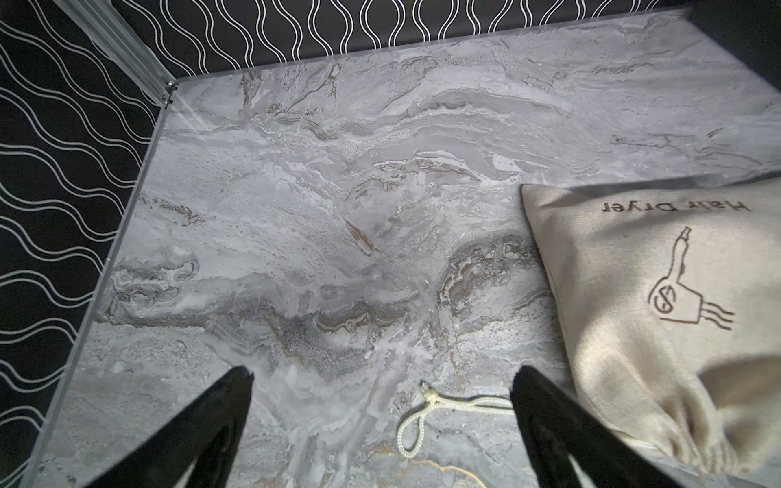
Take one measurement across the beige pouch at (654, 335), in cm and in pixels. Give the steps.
Actual size: about 18.4 cm
Edge pixels: (651, 190), (658, 449)
Size in the image = sqrt((658 - 651)^2 + (449 - 190)^2) = 259 px
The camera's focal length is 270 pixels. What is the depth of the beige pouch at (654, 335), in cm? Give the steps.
Depth = focal length * actual size / size in the image = 270 * 18.4 / 259 = 19.2 cm
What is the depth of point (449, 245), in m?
0.286
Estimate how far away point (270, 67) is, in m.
0.441
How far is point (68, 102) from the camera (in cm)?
30.5
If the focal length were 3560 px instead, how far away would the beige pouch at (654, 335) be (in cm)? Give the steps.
Depth = focal length * actual size / size in the image = 3560 * 18.4 / 259 = 252.9 cm
